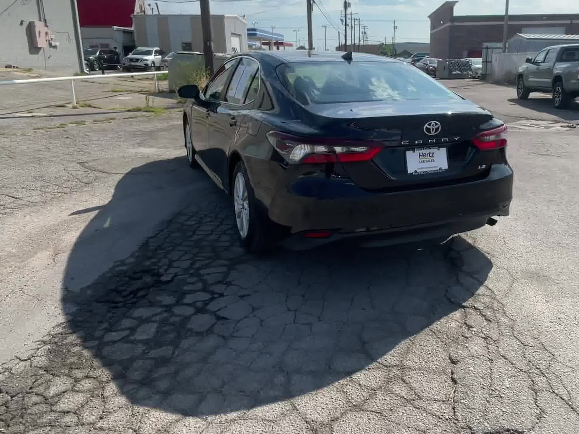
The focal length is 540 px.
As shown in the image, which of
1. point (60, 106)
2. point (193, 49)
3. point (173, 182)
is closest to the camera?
point (173, 182)

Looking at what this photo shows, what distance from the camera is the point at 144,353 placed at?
305cm

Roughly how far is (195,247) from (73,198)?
2.18m

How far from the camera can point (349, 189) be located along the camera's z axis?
3238mm

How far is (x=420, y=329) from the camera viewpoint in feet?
10.2

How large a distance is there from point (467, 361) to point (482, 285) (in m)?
0.91

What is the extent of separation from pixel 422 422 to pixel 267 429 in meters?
0.66

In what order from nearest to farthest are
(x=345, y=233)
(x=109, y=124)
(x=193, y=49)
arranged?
(x=345, y=233) → (x=109, y=124) → (x=193, y=49)

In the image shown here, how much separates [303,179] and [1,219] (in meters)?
3.39

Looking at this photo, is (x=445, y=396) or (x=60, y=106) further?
(x=60, y=106)

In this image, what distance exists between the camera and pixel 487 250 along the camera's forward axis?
4102 millimetres

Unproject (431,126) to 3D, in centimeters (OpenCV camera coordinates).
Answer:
(92, -58, 331)

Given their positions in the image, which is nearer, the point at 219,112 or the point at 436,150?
the point at 436,150

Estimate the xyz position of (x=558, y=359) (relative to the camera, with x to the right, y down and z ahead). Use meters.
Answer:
(1.40, 0.73, 2.73)

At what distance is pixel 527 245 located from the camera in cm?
418

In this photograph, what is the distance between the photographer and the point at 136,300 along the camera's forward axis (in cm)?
364

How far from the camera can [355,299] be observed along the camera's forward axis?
347 centimetres

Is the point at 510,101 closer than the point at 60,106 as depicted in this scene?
No

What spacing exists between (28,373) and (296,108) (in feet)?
6.90

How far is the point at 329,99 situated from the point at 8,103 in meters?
12.2

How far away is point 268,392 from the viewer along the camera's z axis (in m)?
2.65

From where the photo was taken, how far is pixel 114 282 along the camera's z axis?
12.9 ft

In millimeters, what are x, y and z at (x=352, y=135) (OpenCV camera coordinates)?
(397, -507, 3210)
